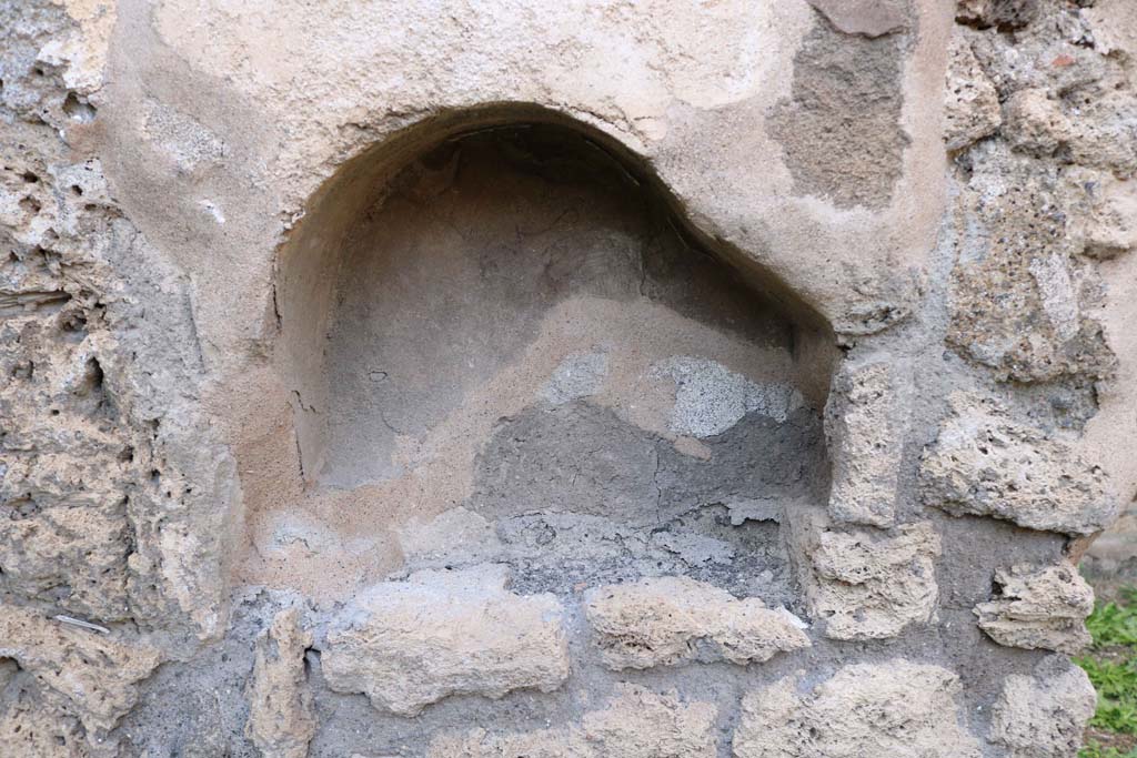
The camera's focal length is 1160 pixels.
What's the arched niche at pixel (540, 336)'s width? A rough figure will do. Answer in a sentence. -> The estimated width of the arched niche at pixel (540, 336) is 20 in.
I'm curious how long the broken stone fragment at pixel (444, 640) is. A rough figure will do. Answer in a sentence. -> The longest visible dimension of the broken stone fragment at pixel (444, 640) is 8 in.
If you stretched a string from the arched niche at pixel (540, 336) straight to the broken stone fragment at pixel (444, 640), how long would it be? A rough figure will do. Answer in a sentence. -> The actual distance between the arched niche at pixel (540, 336) and the broken stone fragment at pixel (444, 640) is close to 11 in.
